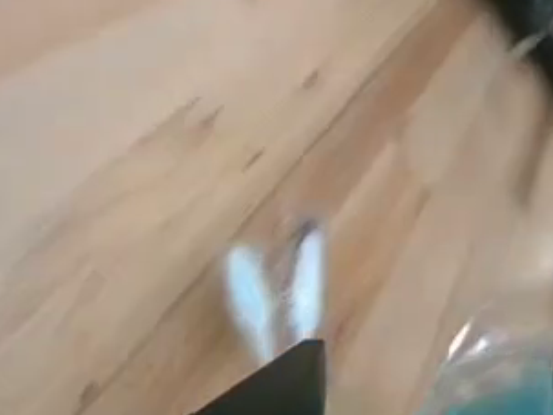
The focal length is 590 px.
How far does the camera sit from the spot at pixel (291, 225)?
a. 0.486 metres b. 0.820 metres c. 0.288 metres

c

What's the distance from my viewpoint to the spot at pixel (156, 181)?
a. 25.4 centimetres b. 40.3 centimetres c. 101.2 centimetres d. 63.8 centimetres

a

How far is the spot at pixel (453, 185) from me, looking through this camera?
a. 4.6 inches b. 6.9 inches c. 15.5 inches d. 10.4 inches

c

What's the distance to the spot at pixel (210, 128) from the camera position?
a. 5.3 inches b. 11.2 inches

b

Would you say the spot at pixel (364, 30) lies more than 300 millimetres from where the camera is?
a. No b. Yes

b

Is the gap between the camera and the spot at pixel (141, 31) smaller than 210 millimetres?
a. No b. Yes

a

